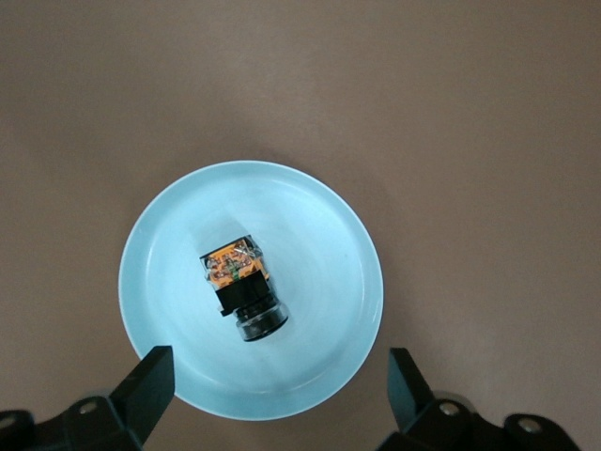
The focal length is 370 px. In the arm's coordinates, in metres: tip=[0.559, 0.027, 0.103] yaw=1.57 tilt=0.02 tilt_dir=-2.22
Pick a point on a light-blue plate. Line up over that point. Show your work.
Light-blue plate: at (319, 234)
Spot straight below the gripper: (292, 302)
Gap right in the image ≈ 0.021 m
Gap up in the image ≈ 0.050 m
Image right, in the arm's axes = (cos(yaw), sin(yaw)) = (cos(1.57), sin(1.57)) = (0.001, 1.000)
Image up, in the arm's axes = (-sin(yaw), cos(yaw)) = (-1.000, 0.001)
Move = gap right * image right + gap up * image up = 0.021 * (0.001, 1.000) + 0.050 * (-1.000, 0.001) = (-0.050, 0.021) m
Target = tip + move = (0.559, 0.027) + (-0.050, 0.021) = (0.509, 0.048) m
Length of the move = sqrt((-0.050)^2 + 0.021^2) = 0.054 m
Lined up before the move (within 0.02 m)? 0.054 >= 0.02, so no
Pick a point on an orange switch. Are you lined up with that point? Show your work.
Orange switch: at (242, 287)
Spot straight below the gripper: (292, 302)
Gap right in the image ≈ -0.031 m
Gap up in the image ≈ 0.019 m
Image right, in the arm's axes = (cos(yaw), sin(yaw)) = (cos(1.57), sin(1.57)) = (0.001, 1.000)
Image up, in the arm's axes = (-sin(yaw), cos(yaw)) = (-1.000, 0.001)
Move = gap right * image right + gap up * image up = -0.031 * (0.001, 1.000) + 0.019 * (-1.000, 0.001) = (-0.019, -0.031) m
Target = tip + move = (0.559, 0.027) + (-0.019, -0.031) = (0.540, -0.004) m
Length of the move = sqrt((-0.019)^2 + (-0.031)^2) = 0.036 m
Lined up (within 0.02 m)? 0.036 >= 0.02, so no
